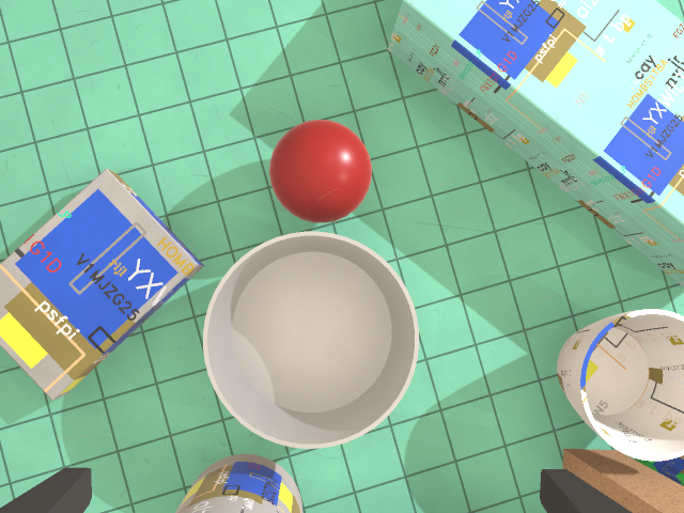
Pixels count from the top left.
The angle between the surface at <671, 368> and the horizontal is 76°.
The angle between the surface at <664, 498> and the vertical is 0°.
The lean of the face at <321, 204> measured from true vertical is 41°.
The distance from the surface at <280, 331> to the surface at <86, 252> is 12 cm.
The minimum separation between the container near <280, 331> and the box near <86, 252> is 2 cm.
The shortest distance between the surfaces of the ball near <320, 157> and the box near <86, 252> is 6 cm.
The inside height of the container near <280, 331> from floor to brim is 5 cm.
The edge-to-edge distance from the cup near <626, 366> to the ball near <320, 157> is 14 cm.
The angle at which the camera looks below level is 86°.
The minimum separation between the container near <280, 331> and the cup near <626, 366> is 8 cm.
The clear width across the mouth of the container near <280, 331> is 10 cm.
